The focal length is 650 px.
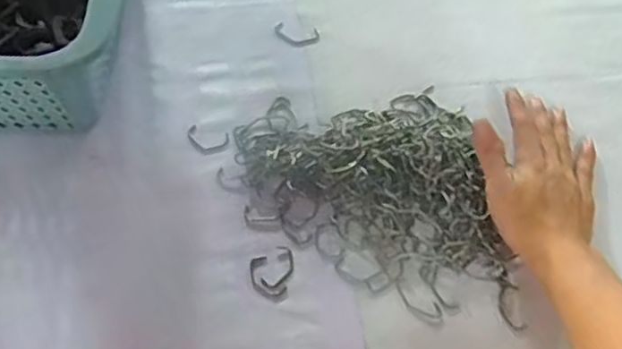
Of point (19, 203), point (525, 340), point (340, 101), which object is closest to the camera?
point (525, 340)

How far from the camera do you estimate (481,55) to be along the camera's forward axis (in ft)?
1.959

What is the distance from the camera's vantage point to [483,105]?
1.808 ft

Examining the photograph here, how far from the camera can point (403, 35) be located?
0.599 metres

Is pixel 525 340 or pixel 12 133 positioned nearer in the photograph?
pixel 525 340

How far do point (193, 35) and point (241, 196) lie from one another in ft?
0.575

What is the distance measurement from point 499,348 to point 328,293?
0.415 feet

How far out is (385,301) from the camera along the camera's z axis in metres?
0.472

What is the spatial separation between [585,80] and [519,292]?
0.230 meters

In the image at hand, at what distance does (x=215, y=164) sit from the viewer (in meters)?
0.526

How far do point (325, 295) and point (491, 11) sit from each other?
323mm

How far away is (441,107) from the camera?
0.553m

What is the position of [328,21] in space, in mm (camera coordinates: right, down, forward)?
(17, -141, 604)

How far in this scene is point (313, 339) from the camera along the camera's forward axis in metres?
0.456

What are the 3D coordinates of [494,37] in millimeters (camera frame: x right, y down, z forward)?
(171, -128, 605)

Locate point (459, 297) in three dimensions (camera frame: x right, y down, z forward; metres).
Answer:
(0.108, 0.089, 0.472)

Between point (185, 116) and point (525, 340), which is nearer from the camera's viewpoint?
point (525, 340)

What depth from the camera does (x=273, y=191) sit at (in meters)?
0.513

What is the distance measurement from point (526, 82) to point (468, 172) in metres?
0.136

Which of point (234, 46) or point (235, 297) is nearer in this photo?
point (235, 297)

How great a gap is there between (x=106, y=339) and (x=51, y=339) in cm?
3.8

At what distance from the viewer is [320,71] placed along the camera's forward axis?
578 millimetres

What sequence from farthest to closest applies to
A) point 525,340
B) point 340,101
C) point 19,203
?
point 340,101, point 19,203, point 525,340
